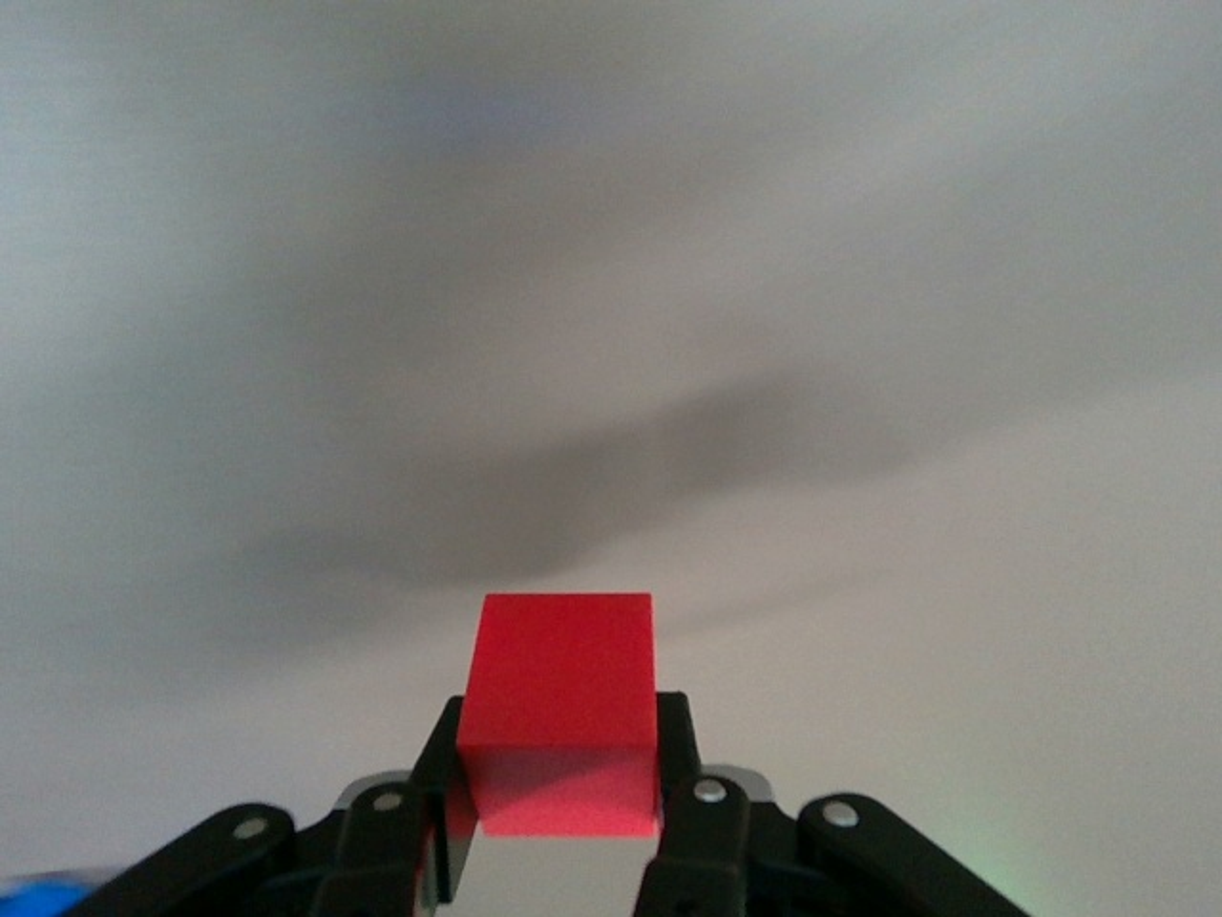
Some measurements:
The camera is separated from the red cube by fourteen centimetres.
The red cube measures four centimetres across.
